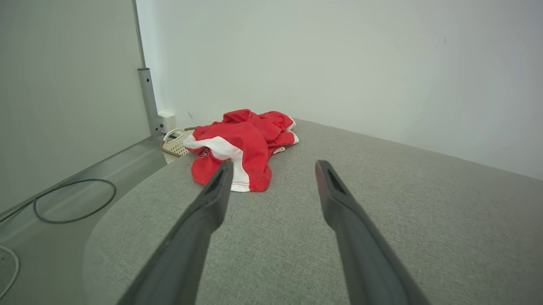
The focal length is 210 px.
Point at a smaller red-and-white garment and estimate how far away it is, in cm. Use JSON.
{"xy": [237, 143], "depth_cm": 30.5}
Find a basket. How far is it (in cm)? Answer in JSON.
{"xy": [176, 142], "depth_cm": 84.7}
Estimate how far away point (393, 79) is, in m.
0.573
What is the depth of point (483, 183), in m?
0.329
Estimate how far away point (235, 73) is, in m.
0.755
